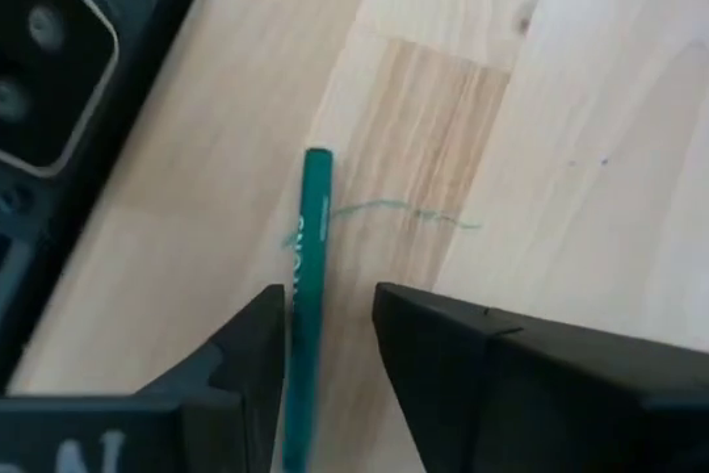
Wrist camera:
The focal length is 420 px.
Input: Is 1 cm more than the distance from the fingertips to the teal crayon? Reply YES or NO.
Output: NO.
